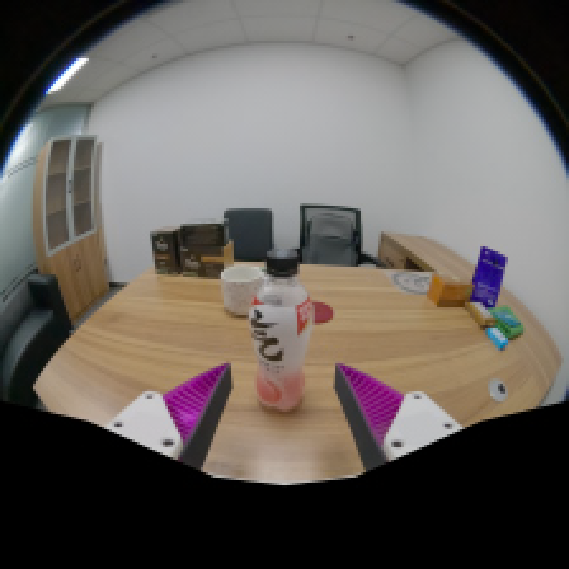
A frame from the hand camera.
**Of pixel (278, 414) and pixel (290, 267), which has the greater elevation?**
Pixel (290, 267).

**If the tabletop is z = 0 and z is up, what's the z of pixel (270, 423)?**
0 mm.

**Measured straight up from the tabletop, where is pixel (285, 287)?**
183 mm.

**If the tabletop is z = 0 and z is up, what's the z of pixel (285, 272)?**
197 mm.

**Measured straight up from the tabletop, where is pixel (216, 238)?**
121 mm.

